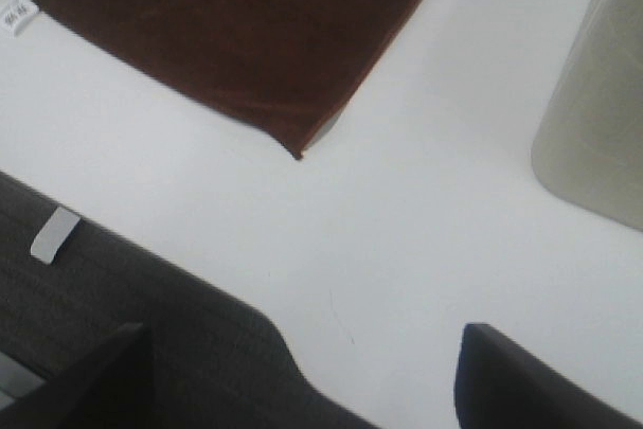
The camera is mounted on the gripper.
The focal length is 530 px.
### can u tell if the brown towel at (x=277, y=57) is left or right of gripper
Left, judging by the image.

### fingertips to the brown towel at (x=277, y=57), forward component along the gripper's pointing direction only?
314 mm or so.

